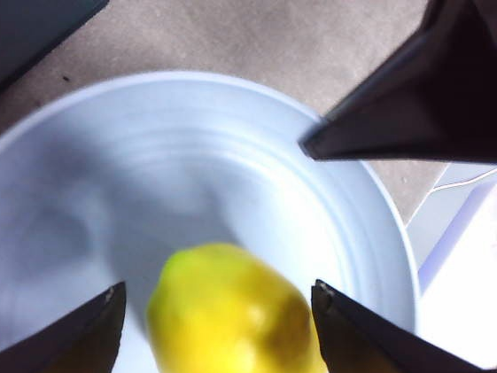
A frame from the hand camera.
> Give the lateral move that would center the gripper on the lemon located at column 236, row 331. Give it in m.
0.005 metres to the right
